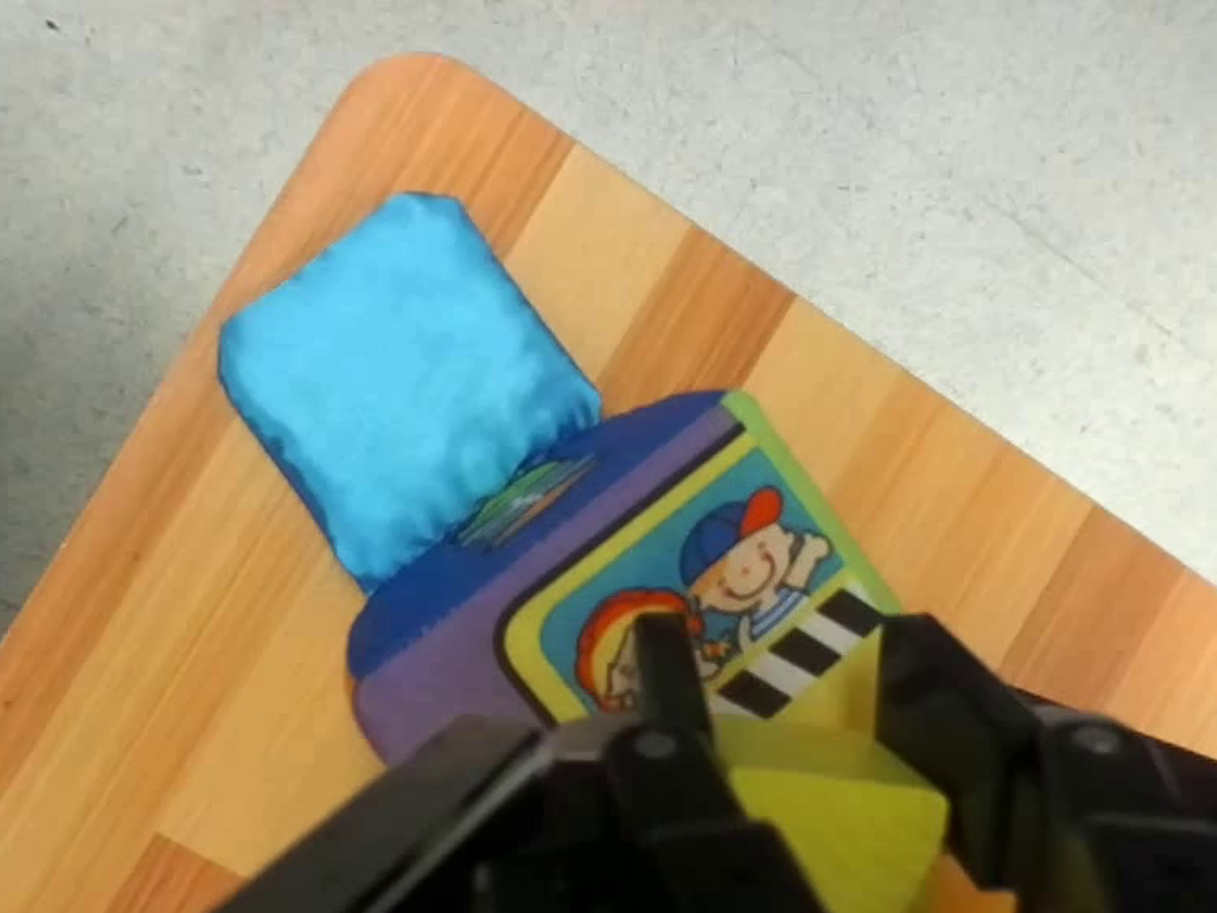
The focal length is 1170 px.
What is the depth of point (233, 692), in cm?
26.3
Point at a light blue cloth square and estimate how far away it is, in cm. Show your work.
Pixel: (403, 384)
Opposite edges: (281, 467), (520, 292)
Apparent span = √((520 − 281)² + (467 − 292)²) = 296 px
Physical span ≈ 6.5 cm
Depth = focal length × physical span / apparent span = 1170 × 6.5 / 296 = 25.7 cm
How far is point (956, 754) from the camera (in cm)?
13.0
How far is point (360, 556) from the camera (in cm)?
25.0
